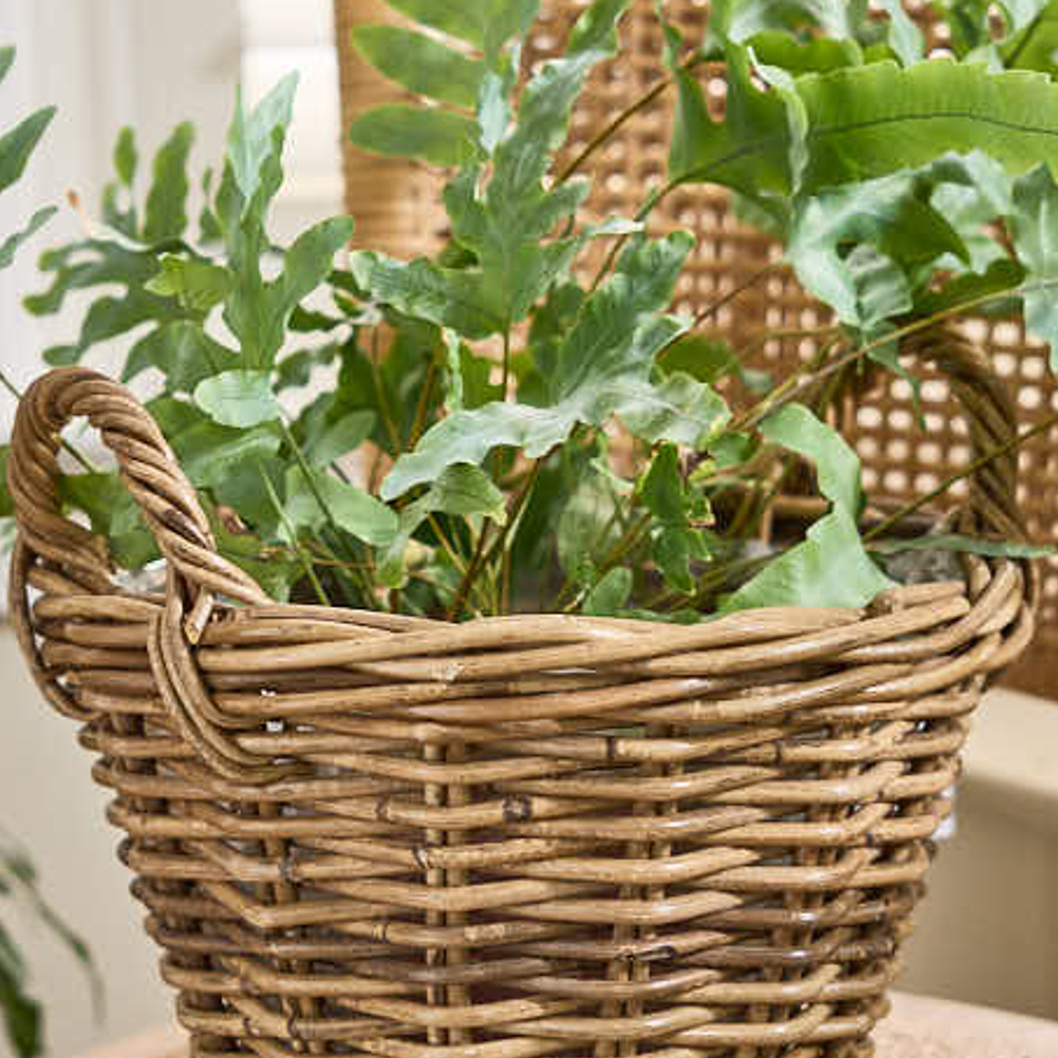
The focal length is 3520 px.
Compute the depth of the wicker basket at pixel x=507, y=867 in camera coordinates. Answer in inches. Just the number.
43.4
